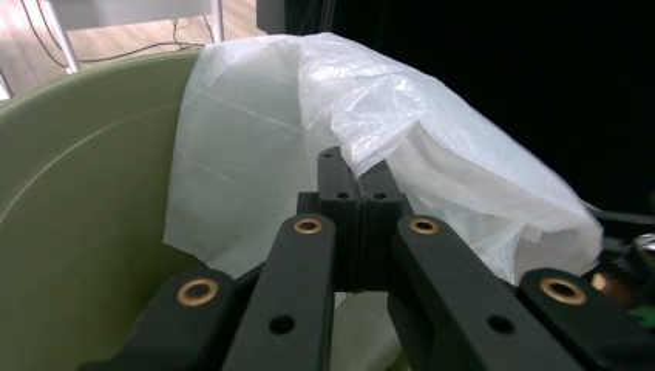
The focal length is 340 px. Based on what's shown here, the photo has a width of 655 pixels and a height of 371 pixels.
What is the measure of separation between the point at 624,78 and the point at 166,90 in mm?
1049

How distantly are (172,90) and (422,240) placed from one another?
191mm

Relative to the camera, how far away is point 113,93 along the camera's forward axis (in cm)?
18.1

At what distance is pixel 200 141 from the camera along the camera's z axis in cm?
20.9

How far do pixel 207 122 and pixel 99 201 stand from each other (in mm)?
76

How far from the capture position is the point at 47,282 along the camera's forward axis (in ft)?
0.511

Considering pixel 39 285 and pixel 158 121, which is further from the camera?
pixel 158 121

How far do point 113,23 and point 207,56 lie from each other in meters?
1.786

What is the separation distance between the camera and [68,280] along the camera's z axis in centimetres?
17.0

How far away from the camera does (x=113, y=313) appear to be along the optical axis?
8.18 inches

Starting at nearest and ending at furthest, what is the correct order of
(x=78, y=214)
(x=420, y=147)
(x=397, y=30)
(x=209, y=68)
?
(x=420, y=147), (x=78, y=214), (x=209, y=68), (x=397, y=30)

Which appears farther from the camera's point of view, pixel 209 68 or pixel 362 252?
pixel 209 68

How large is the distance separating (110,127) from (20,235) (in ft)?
0.228

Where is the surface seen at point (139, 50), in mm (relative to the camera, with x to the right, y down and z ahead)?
(-1105, -796, 1958)

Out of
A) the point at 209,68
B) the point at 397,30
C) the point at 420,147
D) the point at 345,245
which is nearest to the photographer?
the point at 345,245

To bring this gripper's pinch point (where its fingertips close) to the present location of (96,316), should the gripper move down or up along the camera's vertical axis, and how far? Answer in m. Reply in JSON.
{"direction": "down", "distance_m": 0.080}

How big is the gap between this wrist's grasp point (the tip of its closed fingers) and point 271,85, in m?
0.108

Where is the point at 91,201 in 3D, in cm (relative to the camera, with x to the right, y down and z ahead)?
(-13.1, 0.9, 18.5)

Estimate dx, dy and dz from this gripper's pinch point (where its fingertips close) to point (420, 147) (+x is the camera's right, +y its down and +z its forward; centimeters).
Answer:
(3.3, -1.0, 2.6)

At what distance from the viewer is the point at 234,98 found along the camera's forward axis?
19.8 centimetres

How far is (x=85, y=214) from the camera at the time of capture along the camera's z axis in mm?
183

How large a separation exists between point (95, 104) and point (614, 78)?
1090 mm

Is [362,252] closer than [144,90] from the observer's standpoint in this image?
Yes

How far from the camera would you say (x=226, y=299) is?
0.194ft

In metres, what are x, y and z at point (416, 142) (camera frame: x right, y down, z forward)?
(0.035, -0.017, 0.134)

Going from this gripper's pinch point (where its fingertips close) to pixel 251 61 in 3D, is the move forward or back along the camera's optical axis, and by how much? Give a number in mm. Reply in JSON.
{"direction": "forward", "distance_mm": 88}

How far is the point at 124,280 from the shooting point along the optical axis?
0.219m
